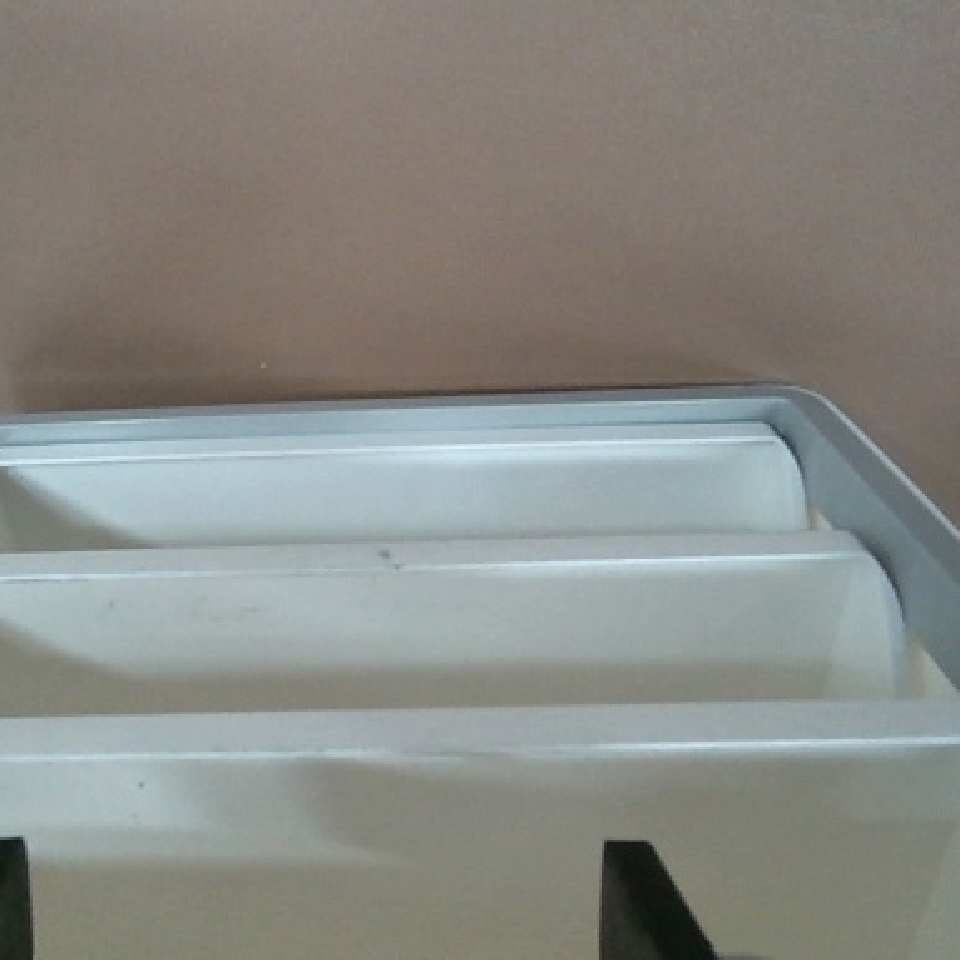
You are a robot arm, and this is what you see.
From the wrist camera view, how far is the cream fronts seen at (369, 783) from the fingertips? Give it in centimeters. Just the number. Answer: 2.8
